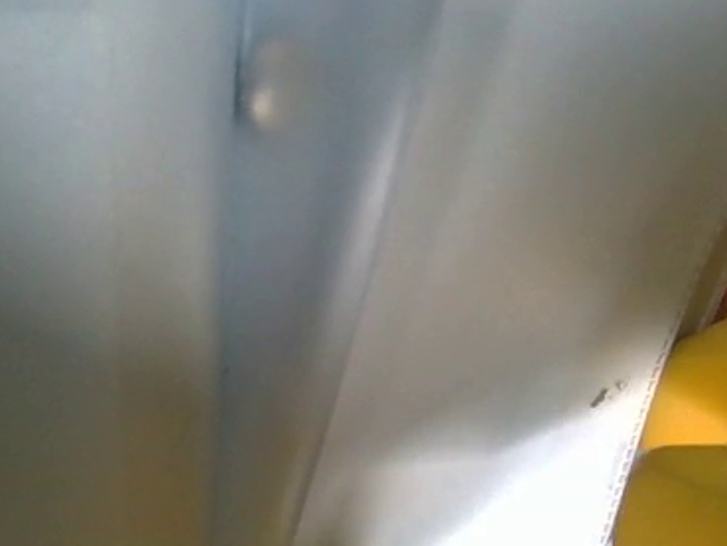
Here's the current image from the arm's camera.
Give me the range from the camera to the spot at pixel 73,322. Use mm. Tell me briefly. The depth is 49 millimeters.
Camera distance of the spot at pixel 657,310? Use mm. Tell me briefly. The depth is 94 millimeters.
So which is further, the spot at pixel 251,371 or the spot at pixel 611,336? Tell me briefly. The spot at pixel 611,336 is the more distant one.
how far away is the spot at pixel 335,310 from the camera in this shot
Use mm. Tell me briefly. Roughly 63 millimeters.
